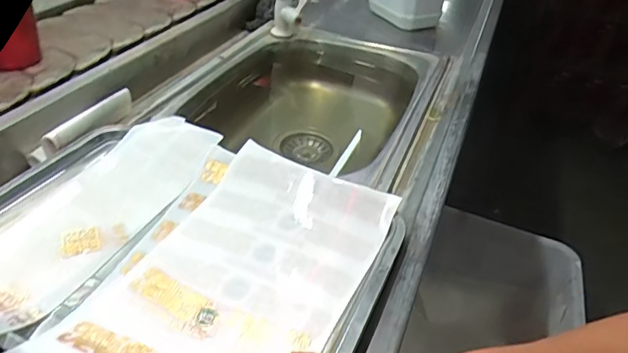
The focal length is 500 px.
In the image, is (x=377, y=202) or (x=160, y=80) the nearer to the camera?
(x=377, y=202)

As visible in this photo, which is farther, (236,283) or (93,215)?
(93,215)

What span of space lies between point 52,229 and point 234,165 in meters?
0.187

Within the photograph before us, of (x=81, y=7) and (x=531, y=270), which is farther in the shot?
(x=531, y=270)

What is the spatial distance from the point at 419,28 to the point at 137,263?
0.810 m

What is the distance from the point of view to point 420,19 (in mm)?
1007

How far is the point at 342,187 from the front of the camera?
525 millimetres

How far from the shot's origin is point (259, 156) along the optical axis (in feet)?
1.835

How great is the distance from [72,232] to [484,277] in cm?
100.9

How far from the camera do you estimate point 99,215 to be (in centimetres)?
49.4

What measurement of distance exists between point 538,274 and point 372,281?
3.059 feet

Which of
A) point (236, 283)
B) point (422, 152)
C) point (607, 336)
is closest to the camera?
point (607, 336)

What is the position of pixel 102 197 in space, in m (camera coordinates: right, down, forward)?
(-0.217, 0.021, 0.515)

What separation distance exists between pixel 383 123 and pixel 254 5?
0.377m

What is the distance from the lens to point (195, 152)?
577 millimetres

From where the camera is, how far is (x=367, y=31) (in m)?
1.203

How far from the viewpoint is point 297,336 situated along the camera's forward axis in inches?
15.57

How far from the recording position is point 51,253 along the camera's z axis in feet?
1.497

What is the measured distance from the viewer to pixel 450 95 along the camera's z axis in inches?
30.08

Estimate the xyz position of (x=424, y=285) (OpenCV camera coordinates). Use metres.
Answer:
(0.265, 0.261, 1.203)

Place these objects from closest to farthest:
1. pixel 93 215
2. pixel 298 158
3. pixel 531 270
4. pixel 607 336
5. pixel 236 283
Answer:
pixel 607 336, pixel 236 283, pixel 93 215, pixel 298 158, pixel 531 270

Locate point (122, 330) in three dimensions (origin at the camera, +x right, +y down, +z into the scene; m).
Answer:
(-0.148, 0.119, 0.388)

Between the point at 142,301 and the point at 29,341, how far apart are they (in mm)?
84
